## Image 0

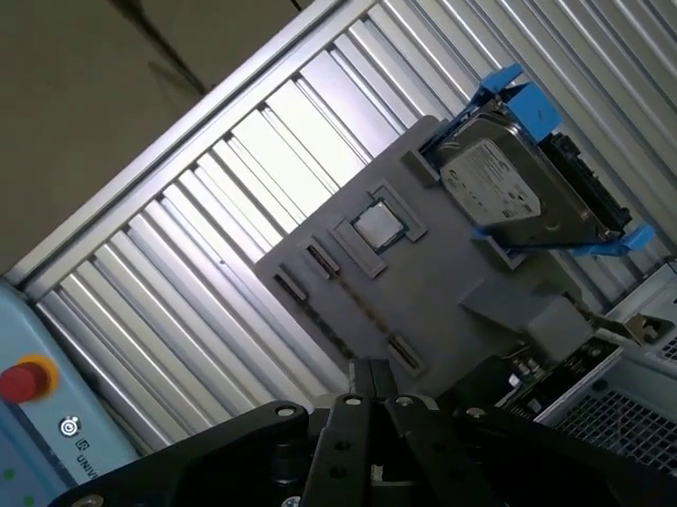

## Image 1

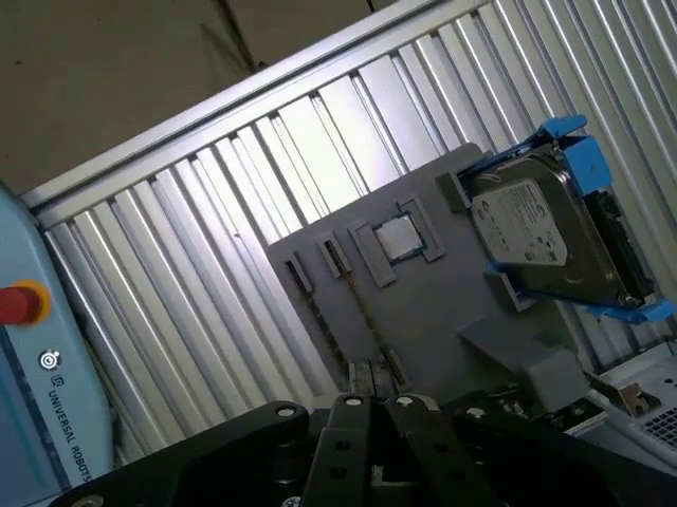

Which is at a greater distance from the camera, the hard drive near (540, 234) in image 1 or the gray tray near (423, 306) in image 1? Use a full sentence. Comparing the gray tray near (423, 306) in image 1 and the hard drive near (540, 234) in image 1, the more distant object is the gray tray.
